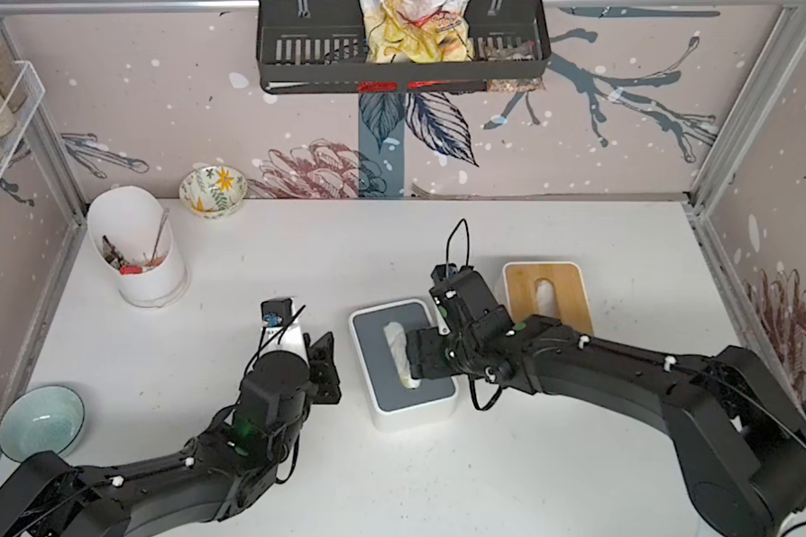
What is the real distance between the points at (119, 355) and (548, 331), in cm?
68.4
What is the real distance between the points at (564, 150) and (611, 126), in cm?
9.0
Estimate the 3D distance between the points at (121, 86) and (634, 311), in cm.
92.5
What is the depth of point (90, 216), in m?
1.00
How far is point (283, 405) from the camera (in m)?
0.68
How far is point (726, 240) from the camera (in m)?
1.22
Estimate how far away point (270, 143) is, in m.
1.18
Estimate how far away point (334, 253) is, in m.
1.15
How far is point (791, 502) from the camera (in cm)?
49.0
